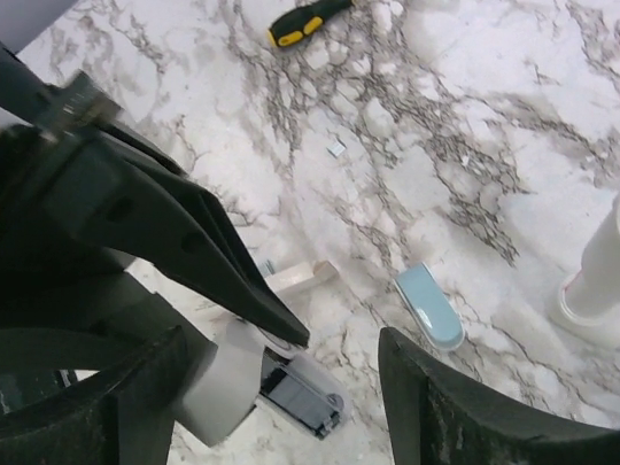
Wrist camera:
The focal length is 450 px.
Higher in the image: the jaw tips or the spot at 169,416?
the jaw tips
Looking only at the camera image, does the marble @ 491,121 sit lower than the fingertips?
no
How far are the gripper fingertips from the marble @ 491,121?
296 millimeters
